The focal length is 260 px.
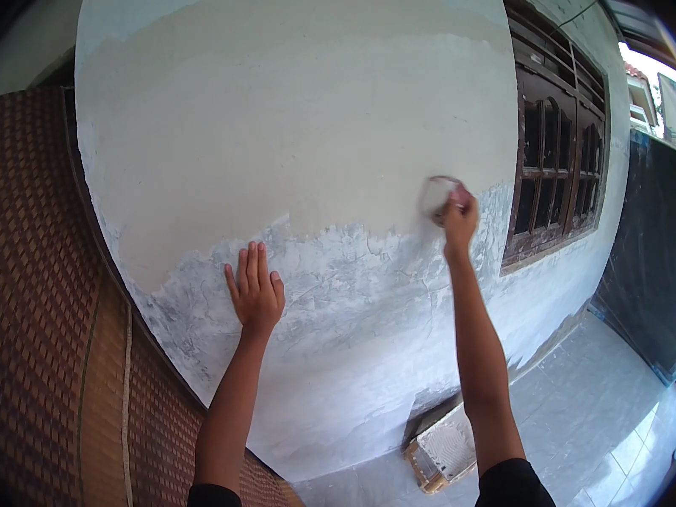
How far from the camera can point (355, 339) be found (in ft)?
1.970

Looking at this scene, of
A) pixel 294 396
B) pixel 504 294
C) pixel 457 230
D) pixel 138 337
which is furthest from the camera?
pixel 504 294

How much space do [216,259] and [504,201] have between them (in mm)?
674

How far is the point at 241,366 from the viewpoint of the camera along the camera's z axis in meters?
0.386

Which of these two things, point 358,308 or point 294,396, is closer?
point 358,308

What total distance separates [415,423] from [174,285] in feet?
4.077

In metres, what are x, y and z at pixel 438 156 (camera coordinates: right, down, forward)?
(0.194, -0.186, 0.449)

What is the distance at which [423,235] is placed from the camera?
525 mm

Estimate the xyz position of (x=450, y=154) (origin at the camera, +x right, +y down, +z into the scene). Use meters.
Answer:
(0.224, -0.196, 0.456)

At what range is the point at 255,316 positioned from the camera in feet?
1.427

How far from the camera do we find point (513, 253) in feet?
2.377

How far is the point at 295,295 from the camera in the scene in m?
0.488

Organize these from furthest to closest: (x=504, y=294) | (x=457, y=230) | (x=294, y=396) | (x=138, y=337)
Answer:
(x=504, y=294) → (x=294, y=396) → (x=138, y=337) → (x=457, y=230)

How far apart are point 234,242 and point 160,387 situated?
1.448 ft

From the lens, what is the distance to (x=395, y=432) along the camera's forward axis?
1022 millimetres

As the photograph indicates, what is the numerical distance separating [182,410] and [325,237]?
2.004 ft

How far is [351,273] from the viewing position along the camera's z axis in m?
0.508

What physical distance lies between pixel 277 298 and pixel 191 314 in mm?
182

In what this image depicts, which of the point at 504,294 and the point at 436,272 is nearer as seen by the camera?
the point at 436,272

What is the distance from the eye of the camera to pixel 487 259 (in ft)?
2.072

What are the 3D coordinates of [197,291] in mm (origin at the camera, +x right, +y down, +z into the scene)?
(-255, 68, 422)

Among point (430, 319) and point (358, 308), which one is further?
point (430, 319)

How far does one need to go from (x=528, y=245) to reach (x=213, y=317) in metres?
0.980
